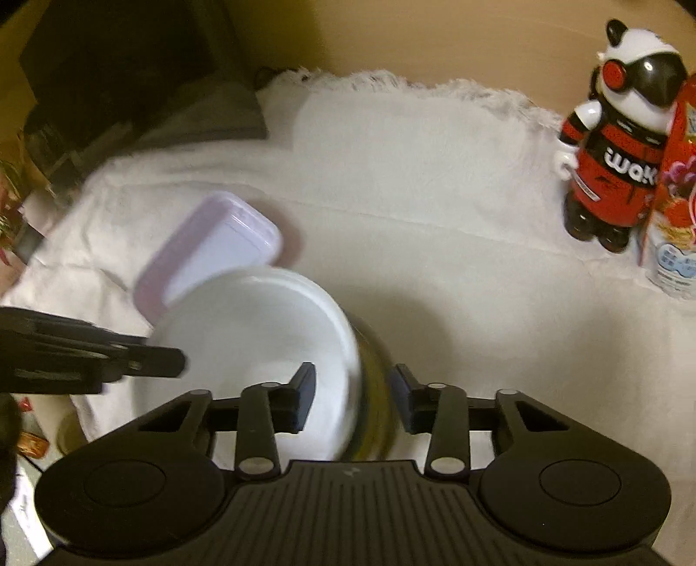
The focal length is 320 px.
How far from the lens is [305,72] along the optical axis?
1.184 ft

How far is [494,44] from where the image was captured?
0.824 ft

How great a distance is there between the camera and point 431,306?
0.303 meters

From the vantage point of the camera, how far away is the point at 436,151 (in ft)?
1.110

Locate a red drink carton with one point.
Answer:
[675,217]

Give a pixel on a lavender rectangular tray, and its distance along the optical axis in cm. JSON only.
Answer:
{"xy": [212, 247], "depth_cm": 36.6}

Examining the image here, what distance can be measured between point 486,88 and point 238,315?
14.36 inches

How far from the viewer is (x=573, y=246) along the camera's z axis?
0.960 feet

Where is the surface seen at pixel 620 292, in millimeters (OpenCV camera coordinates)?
(281, -3, 255)

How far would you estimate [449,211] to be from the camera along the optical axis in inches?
13.39

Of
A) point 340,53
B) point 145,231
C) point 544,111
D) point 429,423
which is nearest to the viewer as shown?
point 429,423

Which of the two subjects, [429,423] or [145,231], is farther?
[145,231]

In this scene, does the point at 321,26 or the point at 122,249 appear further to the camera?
the point at 122,249

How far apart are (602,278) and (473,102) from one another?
24.8cm

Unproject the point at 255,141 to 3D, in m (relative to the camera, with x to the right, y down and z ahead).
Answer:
(-0.137, -0.214, 0.401)

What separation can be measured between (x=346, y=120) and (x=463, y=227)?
19.6cm

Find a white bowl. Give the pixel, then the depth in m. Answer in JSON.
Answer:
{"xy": [251, 331], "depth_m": 0.174}

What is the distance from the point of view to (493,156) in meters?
0.324

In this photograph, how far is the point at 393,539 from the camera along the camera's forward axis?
0.125ft

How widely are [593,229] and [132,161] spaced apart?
0.764 metres
